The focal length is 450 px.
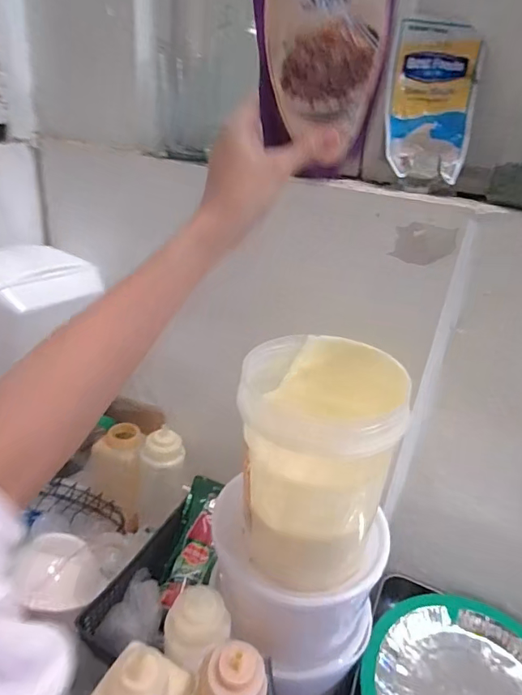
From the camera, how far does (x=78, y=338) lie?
0.832 ft

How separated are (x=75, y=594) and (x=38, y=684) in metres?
0.479

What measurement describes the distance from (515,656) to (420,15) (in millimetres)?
776

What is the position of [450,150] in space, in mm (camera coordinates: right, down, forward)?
(207, -216, 496)

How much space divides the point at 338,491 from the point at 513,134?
40.4 centimetres

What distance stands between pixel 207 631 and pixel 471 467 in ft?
1.225

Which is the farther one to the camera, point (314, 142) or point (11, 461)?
point (314, 142)

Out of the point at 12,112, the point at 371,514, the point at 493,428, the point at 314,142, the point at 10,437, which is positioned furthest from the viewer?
the point at 12,112

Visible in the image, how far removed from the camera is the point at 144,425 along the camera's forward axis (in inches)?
30.13

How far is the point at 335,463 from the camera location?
15.62 inches

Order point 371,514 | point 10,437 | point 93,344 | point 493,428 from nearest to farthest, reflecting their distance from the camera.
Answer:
point 10,437 < point 93,344 < point 371,514 < point 493,428

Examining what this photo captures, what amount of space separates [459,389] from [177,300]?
40.1 cm

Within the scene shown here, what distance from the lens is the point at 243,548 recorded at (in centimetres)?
51.0

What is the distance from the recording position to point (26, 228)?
2.314ft

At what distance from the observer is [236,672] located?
0.426 meters

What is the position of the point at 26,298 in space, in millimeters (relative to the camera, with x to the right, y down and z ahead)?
(-295, -62, 570)

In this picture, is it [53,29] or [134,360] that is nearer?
[134,360]

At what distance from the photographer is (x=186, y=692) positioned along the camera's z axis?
442 millimetres

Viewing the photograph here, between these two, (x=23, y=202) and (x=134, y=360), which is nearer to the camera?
(x=134, y=360)

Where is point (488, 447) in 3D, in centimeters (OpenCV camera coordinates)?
(28.6, 12.6, 56.8)

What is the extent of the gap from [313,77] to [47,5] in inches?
19.52

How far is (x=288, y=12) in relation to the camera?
0.917 ft

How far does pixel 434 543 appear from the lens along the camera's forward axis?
647 mm
